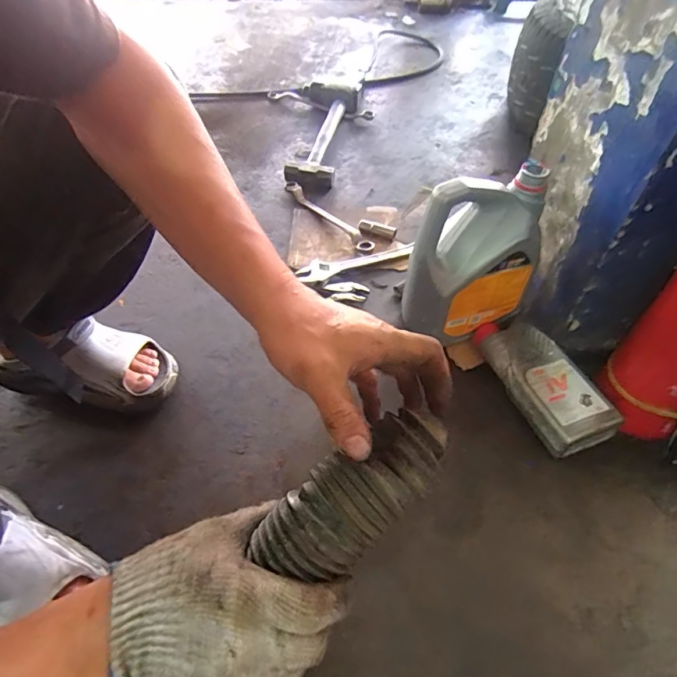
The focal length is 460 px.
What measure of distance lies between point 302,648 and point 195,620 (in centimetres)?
6.8

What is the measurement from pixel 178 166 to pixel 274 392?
1.443 feet

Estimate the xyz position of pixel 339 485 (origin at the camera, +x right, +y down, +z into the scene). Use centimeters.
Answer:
(0.1, 9.9, 31.0)

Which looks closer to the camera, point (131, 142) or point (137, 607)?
point (137, 607)

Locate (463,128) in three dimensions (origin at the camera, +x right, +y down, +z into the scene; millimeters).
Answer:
(357, -597, 1313)

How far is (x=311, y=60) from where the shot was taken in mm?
1659

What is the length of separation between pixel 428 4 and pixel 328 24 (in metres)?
0.48

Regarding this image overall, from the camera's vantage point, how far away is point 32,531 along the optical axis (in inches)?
20.87

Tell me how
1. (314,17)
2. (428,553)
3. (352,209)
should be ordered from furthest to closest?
(314,17) → (352,209) → (428,553)

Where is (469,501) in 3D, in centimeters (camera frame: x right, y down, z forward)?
(17.3, 21.5, 61.1)

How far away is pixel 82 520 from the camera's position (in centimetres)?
60.3

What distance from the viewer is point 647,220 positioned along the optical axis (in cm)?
54.7

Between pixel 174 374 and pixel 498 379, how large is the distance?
19.94 inches

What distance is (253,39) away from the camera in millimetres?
1810

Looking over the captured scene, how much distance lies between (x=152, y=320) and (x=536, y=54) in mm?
1098

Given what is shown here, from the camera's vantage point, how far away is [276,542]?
306 millimetres

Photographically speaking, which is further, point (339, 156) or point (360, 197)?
point (339, 156)

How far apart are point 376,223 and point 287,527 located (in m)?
0.77

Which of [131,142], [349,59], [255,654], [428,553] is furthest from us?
[349,59]

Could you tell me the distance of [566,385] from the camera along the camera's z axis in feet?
2.22

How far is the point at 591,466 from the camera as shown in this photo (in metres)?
0.65

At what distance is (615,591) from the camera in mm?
551

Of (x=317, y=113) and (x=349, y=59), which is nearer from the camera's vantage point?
(x=317, y=113)
